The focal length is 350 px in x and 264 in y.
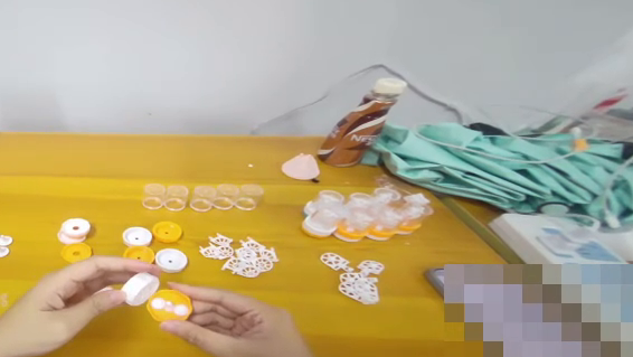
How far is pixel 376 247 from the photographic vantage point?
20.18 inches

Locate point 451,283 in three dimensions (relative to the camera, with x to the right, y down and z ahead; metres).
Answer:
(0.114, 0.135, 0.462)

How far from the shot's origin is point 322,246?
18.95 inches

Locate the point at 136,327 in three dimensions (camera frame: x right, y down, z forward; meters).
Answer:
(-0.140, 0.181, 0.289)

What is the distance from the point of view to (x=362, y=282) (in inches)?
17.56

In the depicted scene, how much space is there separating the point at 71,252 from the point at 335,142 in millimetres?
436

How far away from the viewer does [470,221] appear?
61.5 cm

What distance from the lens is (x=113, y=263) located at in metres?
0.225

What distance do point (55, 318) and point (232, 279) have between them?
0.215m

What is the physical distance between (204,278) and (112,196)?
193 millimetres

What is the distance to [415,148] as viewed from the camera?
630 millimetres

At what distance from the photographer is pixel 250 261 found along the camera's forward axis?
41.4 cm

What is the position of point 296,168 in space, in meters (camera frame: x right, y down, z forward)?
(-0.025, -0.021, 0.607)

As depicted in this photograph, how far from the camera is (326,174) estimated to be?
633 mm

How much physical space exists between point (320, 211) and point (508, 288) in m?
0.168

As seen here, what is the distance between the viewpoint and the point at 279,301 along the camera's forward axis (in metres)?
0.379

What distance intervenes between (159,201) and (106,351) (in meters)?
0.244
